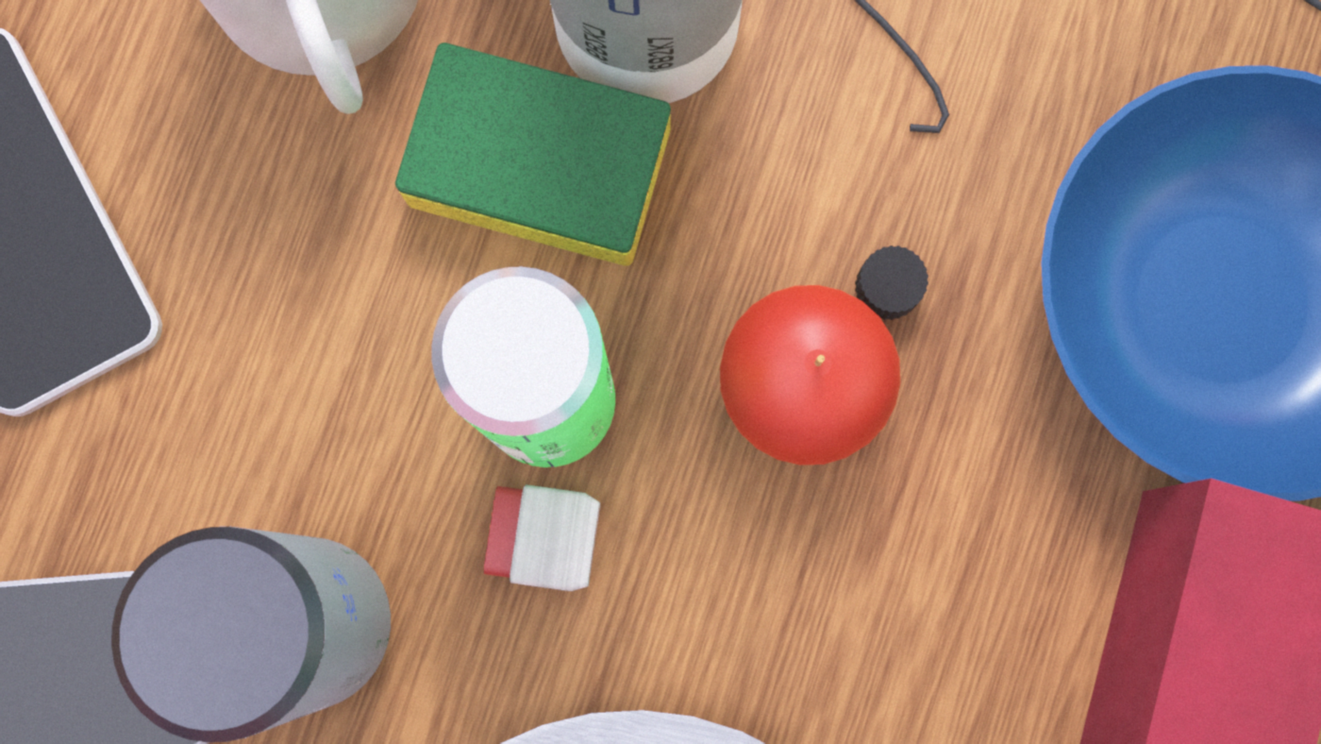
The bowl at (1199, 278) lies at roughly 59.0cm from the camera.
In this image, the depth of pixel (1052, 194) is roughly 59.9cm.
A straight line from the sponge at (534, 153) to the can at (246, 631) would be 21.5cm long.
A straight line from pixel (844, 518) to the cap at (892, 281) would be 9.4cm long.
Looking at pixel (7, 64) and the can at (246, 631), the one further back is pixel (7, 64).
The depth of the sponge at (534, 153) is 57.1cm.
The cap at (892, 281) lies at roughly 57.7cm from the camera.
